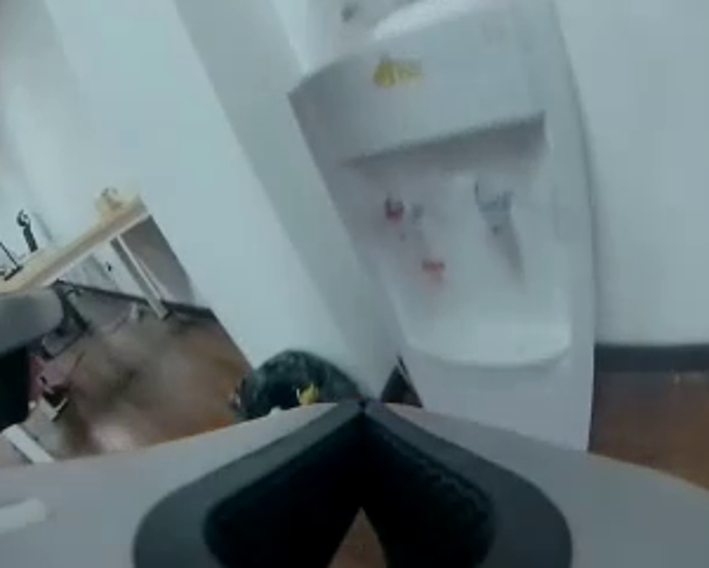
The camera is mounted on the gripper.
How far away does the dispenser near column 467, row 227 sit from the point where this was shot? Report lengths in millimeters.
It's roughly 416 millimeters from the lens.
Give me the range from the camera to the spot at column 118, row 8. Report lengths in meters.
Roughly 0.51 meters.
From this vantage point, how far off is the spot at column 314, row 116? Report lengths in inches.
Its depth is about 15 inches.
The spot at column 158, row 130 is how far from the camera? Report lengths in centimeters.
Depth: 67 centimeters.
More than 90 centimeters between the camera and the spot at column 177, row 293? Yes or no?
yes
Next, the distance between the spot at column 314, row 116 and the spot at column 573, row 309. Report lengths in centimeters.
39 centimeters or so.
